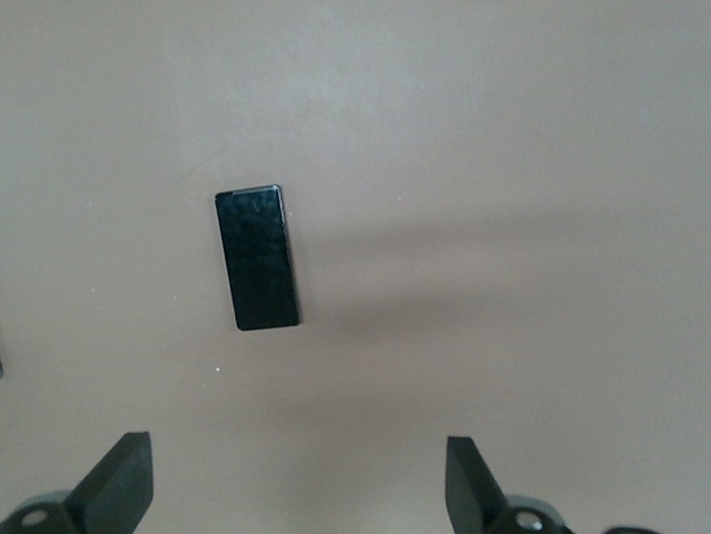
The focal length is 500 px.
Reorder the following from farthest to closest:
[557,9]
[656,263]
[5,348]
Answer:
[5,348] > [656,263] > [557,9]

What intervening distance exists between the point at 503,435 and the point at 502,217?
0.850 ft

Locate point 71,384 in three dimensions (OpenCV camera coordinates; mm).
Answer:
(-348, 144, 597)

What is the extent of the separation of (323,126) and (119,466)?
0.45m

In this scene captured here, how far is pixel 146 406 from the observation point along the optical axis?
0.60m

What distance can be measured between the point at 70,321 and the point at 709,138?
72.8 cm

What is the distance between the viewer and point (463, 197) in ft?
1.76

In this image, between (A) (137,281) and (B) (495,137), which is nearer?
(B) (495,137)

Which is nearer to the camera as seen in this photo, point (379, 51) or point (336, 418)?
point (379, 51)

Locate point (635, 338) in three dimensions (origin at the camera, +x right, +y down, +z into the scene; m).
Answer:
(0.313, 0.080, 0.568)

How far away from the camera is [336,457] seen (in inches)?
24.00

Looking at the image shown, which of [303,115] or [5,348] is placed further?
[5,348]

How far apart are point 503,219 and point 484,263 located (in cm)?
5.2

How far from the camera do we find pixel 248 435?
606 millimetres

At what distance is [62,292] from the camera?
0.57 metres

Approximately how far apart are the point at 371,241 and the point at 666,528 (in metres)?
0.51

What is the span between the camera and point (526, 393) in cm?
58.6

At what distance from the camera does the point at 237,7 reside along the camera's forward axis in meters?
0.50

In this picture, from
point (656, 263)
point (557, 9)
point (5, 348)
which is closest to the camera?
point (557, 9)

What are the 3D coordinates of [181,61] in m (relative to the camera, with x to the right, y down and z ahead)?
(-0.181, -0.214, 0.512)

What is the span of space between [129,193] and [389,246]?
0.962ft

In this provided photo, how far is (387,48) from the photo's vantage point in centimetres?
50.6

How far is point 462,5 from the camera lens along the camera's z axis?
0.50 meters
